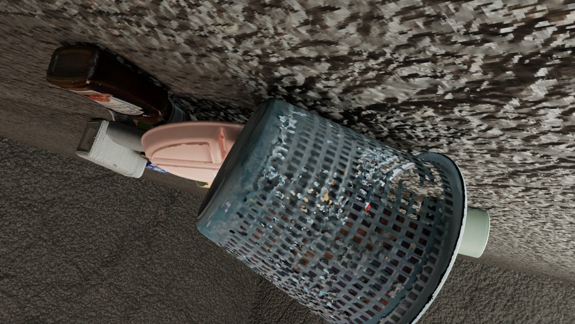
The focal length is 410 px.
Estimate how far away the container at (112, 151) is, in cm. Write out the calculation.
Endpoints: (83, 134), (147, 161)
True size ≈ 14.3 cm
Size in pixels = √((147 - 83)² + (161 - 134)²) = 69 px
Distance from the camera = focal length × true size / size in pixels = 410 × 14.3 / 69 = 85.0 cm
